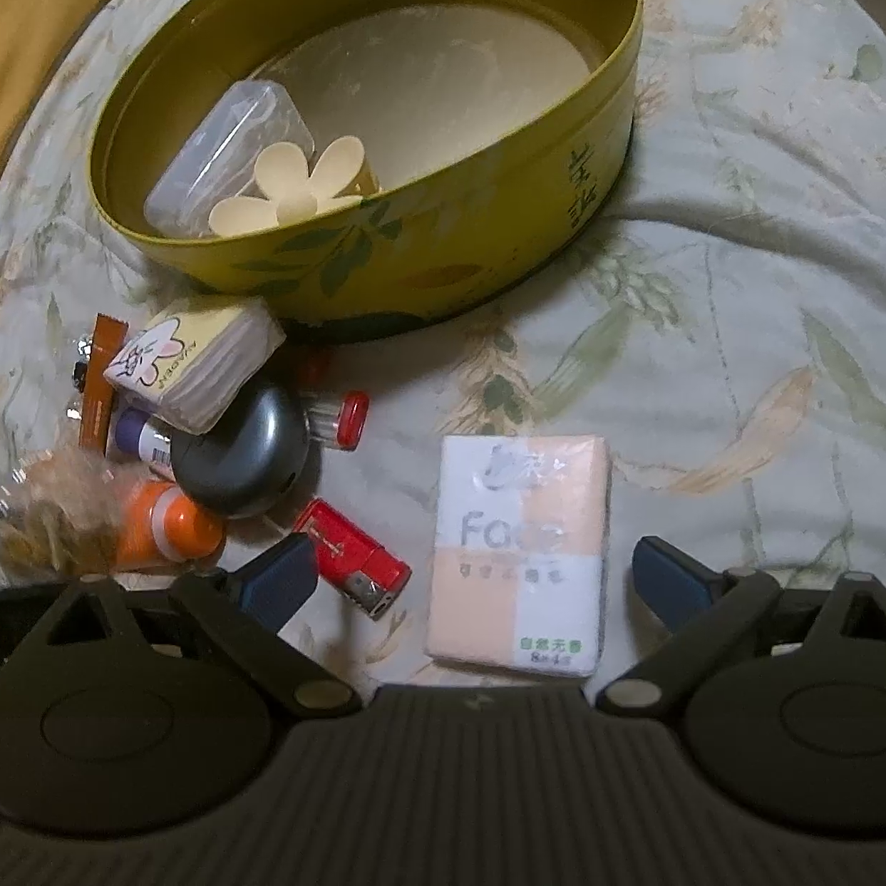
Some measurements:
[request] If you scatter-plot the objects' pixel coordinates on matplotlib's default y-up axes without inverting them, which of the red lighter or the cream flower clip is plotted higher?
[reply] The red lighter.
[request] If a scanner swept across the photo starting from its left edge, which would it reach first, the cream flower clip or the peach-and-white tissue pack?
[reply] The cream flower clip.
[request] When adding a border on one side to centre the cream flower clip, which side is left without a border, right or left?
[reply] Right.
